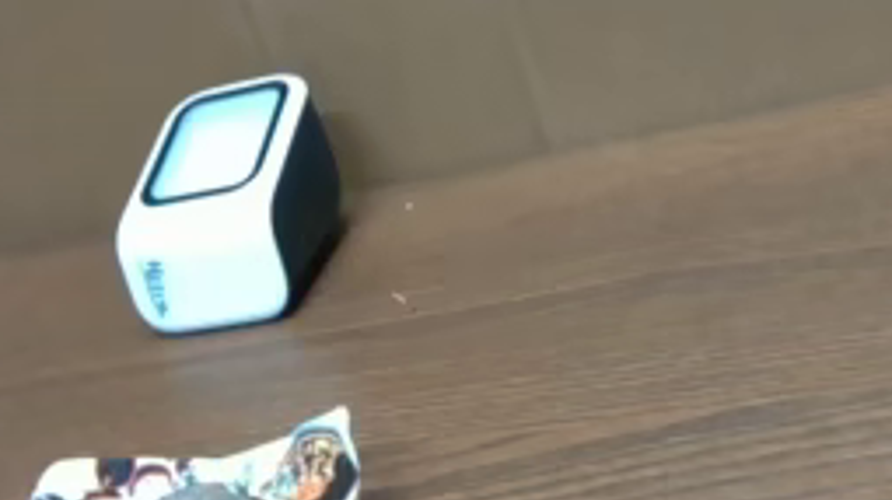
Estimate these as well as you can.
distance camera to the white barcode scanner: 21.9 inches
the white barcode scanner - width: 4.6 inches
